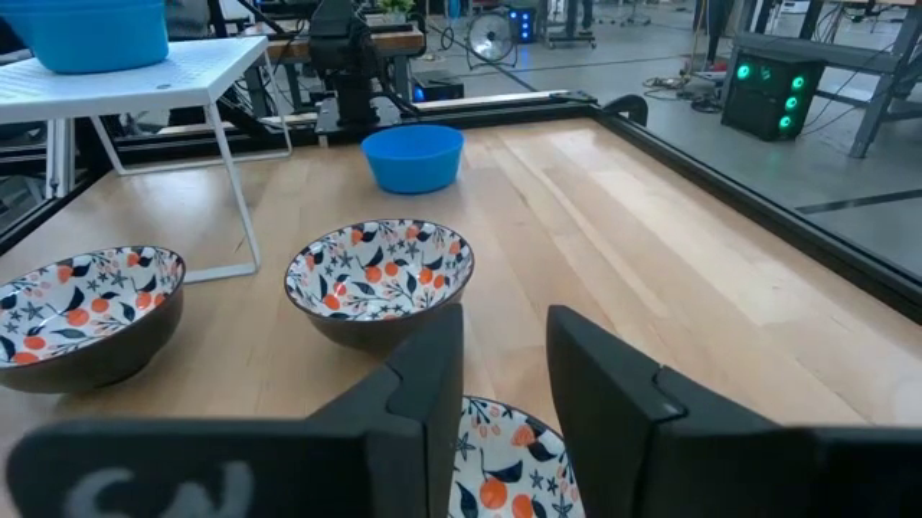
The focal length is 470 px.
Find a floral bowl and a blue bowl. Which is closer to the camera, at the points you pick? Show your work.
Floral bowl: at (513, 481), depth: about 19.3 cm
Blue bowl: at (424, 173), depth: about 53.7 cm
Depths: 19.3 < 53.7
Closer: floral bowl
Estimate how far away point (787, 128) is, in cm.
269.5
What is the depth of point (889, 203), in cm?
205.3
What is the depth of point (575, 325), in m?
0.092
